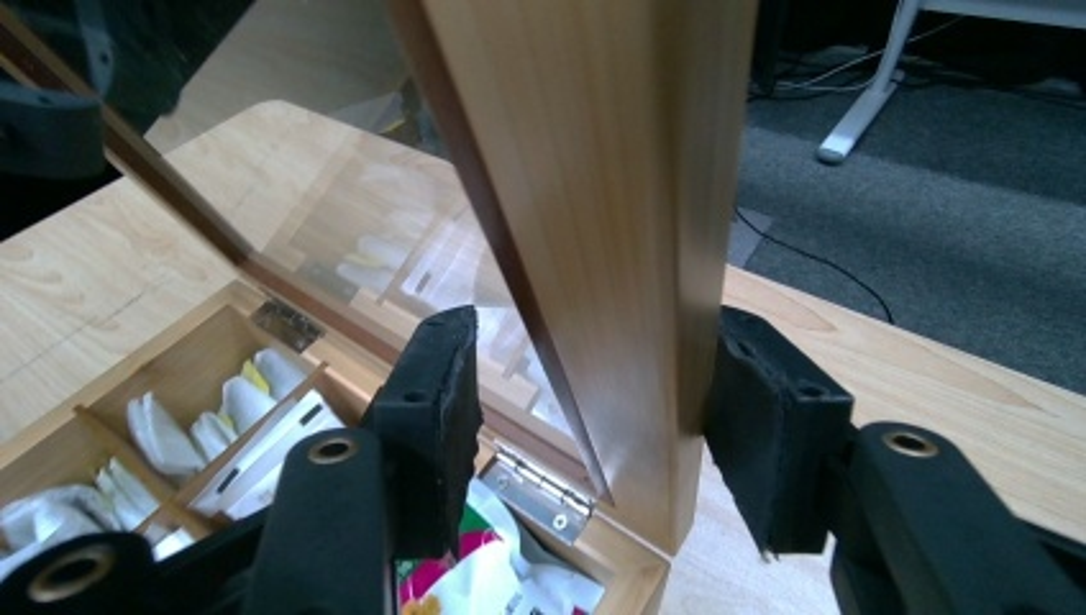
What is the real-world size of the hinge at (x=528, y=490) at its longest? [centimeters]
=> 3.7
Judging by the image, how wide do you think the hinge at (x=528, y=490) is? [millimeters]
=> 15
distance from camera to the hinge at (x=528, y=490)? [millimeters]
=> 183
